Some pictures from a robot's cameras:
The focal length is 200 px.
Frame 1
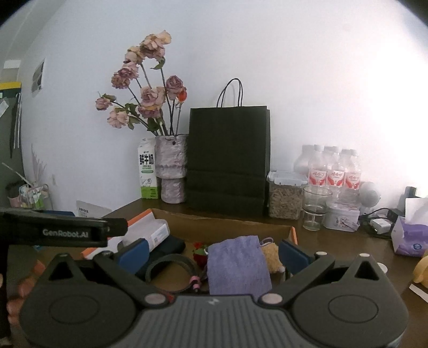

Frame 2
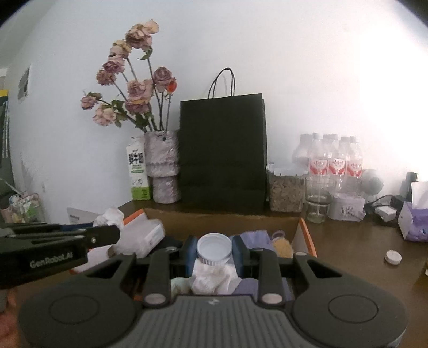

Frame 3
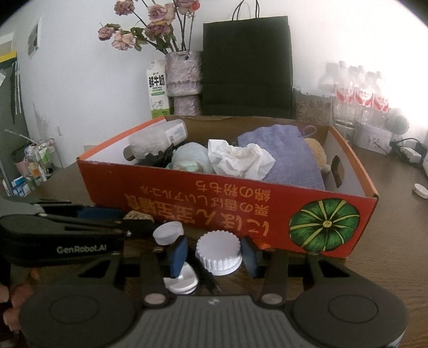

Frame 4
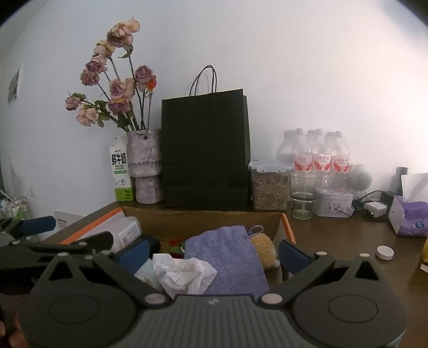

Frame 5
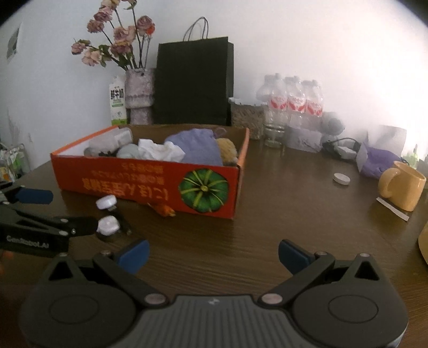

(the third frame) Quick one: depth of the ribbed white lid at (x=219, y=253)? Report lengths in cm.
14.1

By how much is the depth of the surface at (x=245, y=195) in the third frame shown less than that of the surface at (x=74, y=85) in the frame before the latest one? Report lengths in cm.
57.5

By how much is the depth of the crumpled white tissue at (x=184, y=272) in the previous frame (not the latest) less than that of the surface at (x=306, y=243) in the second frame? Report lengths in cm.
6.2

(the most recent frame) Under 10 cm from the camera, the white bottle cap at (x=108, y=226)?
No.

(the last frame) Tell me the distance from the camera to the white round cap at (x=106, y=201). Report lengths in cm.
24.7

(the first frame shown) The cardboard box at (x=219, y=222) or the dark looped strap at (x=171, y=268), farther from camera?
cardboard box

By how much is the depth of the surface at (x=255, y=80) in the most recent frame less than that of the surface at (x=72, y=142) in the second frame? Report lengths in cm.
29.7

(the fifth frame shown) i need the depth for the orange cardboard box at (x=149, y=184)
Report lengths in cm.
24.4

